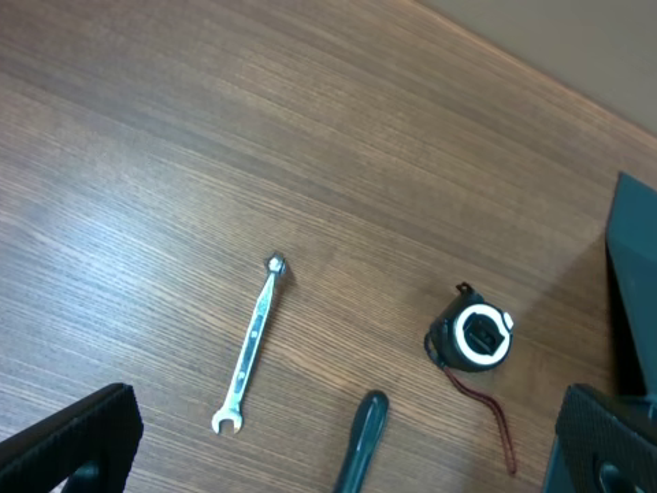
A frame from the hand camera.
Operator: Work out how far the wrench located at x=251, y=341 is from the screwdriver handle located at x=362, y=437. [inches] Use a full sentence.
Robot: Measured in 3D, the distance from the wrench located at x=251, y=341 to the screwdriver handle located at x=362, y=437 is 4.1 in.
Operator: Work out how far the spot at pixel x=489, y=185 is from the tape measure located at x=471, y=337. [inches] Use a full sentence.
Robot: Measured in 3D, the distance from the spot at pixel x=489, y=185 to the tape measure located at x=471, y=337 is 6.1 in.
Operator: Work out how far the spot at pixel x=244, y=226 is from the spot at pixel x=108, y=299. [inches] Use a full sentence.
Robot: Measured in 3D, the distance from the spot at pixel x=244, y=226 to the spot at pixel x=108, y=299 is 4.2 in.
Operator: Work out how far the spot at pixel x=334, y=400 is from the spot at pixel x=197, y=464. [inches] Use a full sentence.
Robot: Measured in 3D, the distance from the spot at pixel x=334, y=400 to the spot at pixel x=197, y=464 is 4.0 in.
